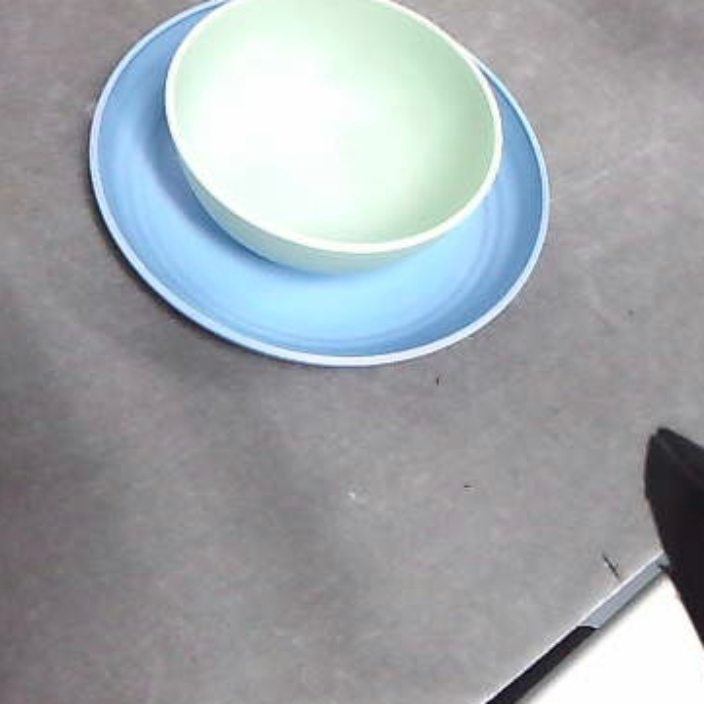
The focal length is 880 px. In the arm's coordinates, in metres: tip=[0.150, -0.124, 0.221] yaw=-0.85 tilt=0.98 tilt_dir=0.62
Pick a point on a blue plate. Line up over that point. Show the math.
Blue plate: at (396, 312)
Going straight down, the gripper lands at: (237, 701)
Offset right in the image ≈ 0.059 m
Offset up in the image ≈ 0.145 m
Image right, in the arm's axes = (cos(yaw), sin(yaw)) = (cos(-0.85), sin(-0.85)) = (0.660, -0.751)
Image up, in the arm's axes = (-sin(yaw), cos(yaw)) = (0.751, 0.660)
Move = offset right × image right + offset up × image up = 0.059 × (0.660, -0.751) + 0.145 × (0.751, 0.660) = (0.148, 0.051) m
Target = tip + move = (0.150, -0.124) + (0.148, 0.051) = (0.298, -0.073) m
Length of the move = √(0.148² + 0.051²) = 0.157 m
Lined up to begin with (within 0.02 m)? 0.157 ≥ 0.02, so no
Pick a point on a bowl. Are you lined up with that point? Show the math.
Bowl: at (336, 129)
Going straight down, the gripper lands at: (237, 701)
Offset right in the image ≈ 0.035 m
Offset up in the image ≈ 0.242 m
Image right, in the arm's axes = (cos(yaw), sin(yaw)) = (cos(-0.85), sin(-0.85)) = (0.660, -0.751)
Image up, in the arm's axes = (-sin(yaw), cos(yaw)) = (0.751, 0.660)
Move = offset right × image right + offset up × image up = 0.035 × (0.660, -0.751) + 0.242 × (0.751, 0.660) = (0.205, 0.133) m
Target = tip + move = (0.150, -0.124) + (0.205, 0.133) = (0.355, 0.009) m
Length of the move = √(0.205² + 0.133²) = 0.244 m
Lined up (within 0.02 m)? 0.244 ≥ 0.02, so no
